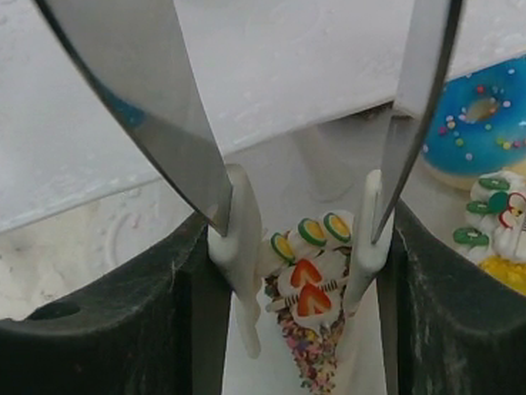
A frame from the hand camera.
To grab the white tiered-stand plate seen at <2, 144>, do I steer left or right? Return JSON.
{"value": "left"}
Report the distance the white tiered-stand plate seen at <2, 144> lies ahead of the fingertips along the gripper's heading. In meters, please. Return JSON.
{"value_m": 0.013}
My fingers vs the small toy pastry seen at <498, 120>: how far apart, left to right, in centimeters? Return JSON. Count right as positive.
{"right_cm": 7.3}
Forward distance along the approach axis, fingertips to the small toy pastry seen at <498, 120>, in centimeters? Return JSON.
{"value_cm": 6.7}
